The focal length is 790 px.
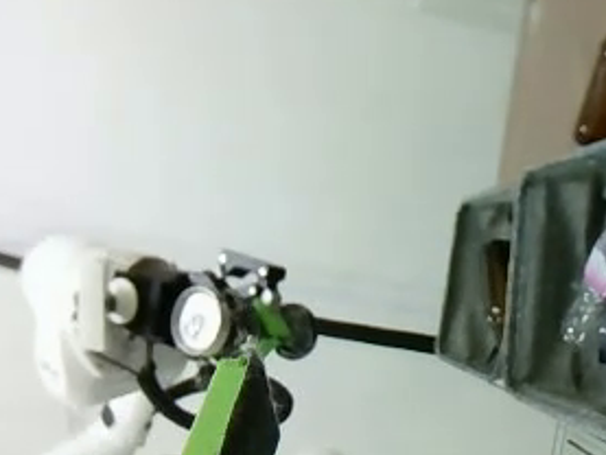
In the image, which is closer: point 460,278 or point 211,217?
point 460,278

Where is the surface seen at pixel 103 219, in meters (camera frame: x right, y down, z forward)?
(-0.389, -0.009, 1.522)

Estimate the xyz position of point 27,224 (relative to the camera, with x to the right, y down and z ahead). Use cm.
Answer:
(-54.5, 0.3, 151.1)

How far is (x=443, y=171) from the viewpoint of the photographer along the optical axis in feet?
5.155

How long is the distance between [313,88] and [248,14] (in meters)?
0.210

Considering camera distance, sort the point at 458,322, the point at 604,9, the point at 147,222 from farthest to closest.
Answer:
the point at 147,222, the point at 458,322, the point at 604,9

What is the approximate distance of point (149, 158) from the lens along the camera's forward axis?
5.067 ft

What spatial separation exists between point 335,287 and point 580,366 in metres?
0.841

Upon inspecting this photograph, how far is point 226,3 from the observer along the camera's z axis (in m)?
1.602

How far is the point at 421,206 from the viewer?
61.29 inches

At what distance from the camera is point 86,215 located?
1.522m

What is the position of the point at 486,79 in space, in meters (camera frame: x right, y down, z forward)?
(0.383, -0.309, 1.617)

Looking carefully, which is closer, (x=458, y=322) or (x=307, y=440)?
(x=458, y=322)

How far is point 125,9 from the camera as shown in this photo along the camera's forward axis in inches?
62.27

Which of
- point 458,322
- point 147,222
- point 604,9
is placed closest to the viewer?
point 604,9

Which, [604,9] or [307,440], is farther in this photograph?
[307,440]

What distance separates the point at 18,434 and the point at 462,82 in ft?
4.090

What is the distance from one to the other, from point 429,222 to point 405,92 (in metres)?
0.272

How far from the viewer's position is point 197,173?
154.6 cm

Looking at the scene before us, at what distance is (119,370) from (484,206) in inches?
20.94

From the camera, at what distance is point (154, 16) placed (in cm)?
158.5

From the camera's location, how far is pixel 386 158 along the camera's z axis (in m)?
1.572

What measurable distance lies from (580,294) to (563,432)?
19.44 inches
